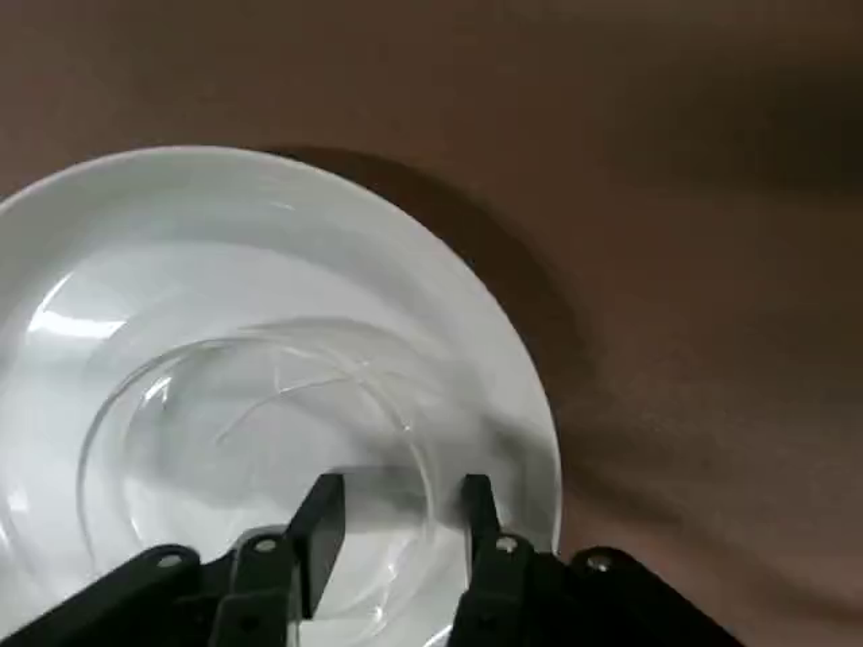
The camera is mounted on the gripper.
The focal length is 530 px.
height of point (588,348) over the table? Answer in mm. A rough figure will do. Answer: about 0 millimeters
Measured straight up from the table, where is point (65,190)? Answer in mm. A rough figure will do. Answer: about 19 millimeters
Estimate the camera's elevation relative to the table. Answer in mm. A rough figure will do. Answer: about 147 millimeters
